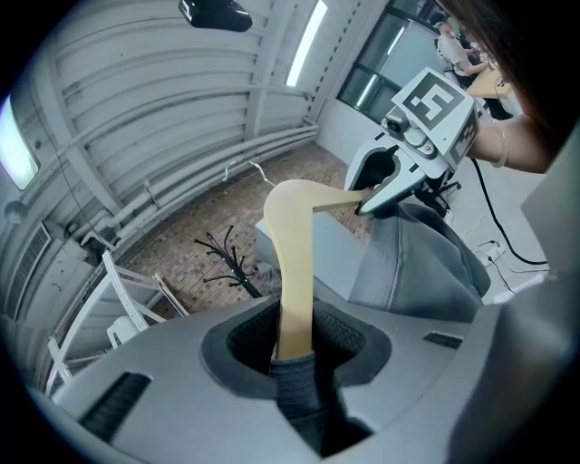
Say whether the point at [259, 142] sits closer to the lens than the rack at pixel [232, 263] does. no
I need to know: is the point at [198, 275] nearer the camera than the point at [276, 226] is? no
Could you estimate how far the point at [263, 167] is from the camera (meters)? 2.050 m
Of the point at [311, 132] and the point at [172, 159], is the latter farther from the camera? no
What depth would a depth sensor at the camera report for the point at [291, 218] (meters)? 0.111 m
